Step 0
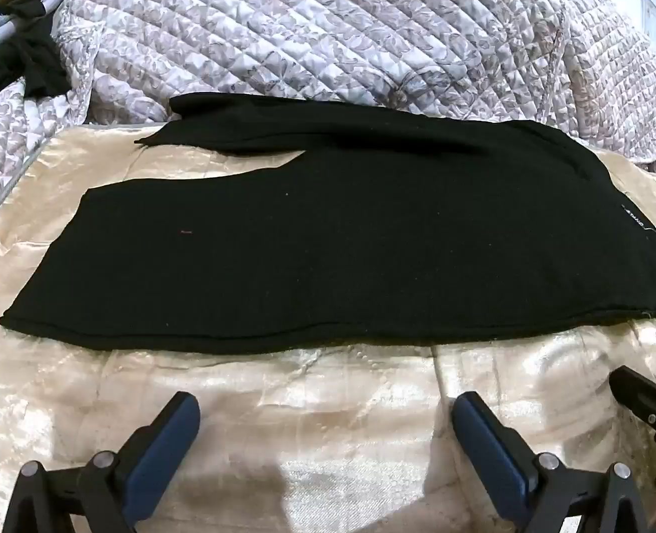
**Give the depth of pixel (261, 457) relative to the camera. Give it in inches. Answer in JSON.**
{"estimate_in": 3.4}

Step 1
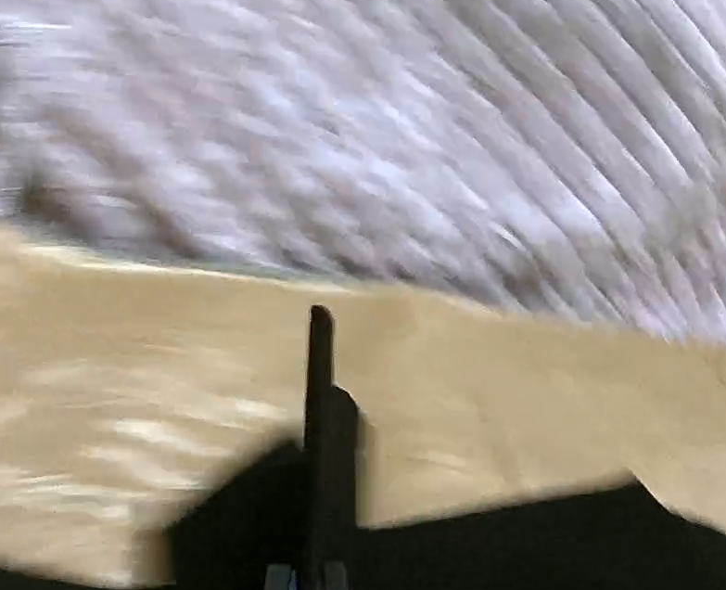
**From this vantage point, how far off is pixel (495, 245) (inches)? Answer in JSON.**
{"estimate_in": 19.2}

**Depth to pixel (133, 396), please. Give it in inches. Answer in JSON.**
{"estimate_in": 11.2}

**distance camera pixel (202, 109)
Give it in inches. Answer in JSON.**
{"estimate_in": 17.8}

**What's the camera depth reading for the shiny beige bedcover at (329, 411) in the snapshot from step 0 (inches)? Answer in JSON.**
{"estimate_in": 4.0}

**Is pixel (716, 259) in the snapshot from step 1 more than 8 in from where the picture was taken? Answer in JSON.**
{"estimate": true}

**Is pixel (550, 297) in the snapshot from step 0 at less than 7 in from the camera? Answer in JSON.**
{"estimate": true}

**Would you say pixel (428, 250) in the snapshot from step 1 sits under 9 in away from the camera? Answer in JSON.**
{"estimate": false}

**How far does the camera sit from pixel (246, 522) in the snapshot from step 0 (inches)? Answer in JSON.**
{"estimate_in": 2.7}

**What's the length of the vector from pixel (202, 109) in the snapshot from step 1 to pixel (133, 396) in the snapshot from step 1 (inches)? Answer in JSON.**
{"estimate_in": 10.7}

